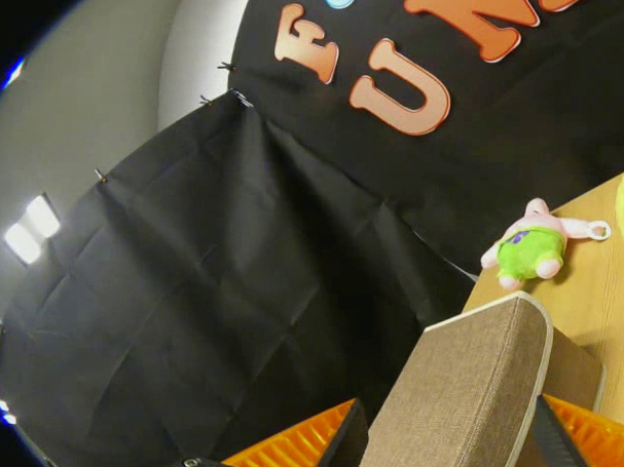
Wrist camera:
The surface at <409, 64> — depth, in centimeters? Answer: 79.9 cm
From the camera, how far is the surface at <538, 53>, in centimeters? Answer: 51.4 cm
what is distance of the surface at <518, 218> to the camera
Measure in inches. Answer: 34.2 in
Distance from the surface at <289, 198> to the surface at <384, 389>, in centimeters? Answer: 81.9 cm
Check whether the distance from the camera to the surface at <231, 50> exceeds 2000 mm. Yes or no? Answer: No
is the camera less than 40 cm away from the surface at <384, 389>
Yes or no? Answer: No
